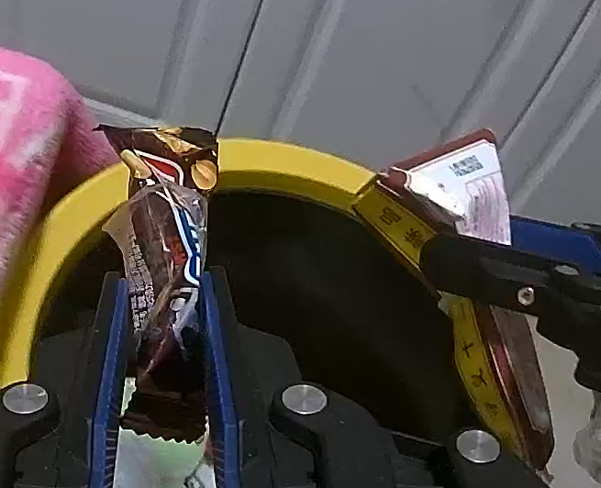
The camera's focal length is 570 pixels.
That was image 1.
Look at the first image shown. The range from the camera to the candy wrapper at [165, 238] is 11.8cm.
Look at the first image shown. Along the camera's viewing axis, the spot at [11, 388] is 7.7cm out.
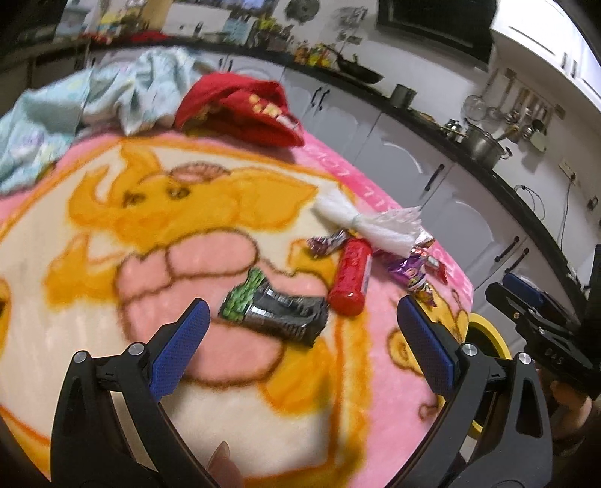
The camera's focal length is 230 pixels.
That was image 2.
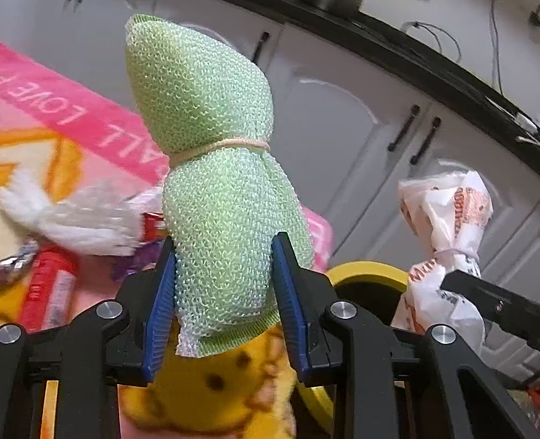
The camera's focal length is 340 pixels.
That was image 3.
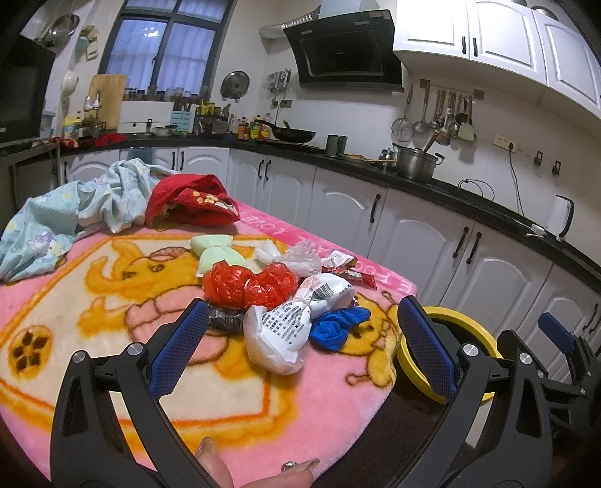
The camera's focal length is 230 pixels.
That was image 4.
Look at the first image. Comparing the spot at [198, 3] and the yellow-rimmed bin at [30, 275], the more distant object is the spot at [198, 3].
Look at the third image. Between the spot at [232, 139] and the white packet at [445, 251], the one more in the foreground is the spot at [232, 139].
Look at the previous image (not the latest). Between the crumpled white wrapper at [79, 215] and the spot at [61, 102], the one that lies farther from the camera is the spot at [61, 102].
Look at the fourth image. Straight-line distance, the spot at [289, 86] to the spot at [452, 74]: 143.5cm.
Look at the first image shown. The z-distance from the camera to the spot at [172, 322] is 10.6cm.
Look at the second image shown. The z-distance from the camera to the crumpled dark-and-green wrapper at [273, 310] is 16.0cm.
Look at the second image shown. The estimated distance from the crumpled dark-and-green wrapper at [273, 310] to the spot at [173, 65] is 45.2cm.
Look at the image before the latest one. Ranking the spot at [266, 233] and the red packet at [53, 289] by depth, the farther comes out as the red packet at [53, 289].
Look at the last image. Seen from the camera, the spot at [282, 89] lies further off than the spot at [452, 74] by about 97.5cm.
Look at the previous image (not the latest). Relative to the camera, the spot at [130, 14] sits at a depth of 82.2cm.
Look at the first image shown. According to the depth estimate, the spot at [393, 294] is 35.0cm from the camera.
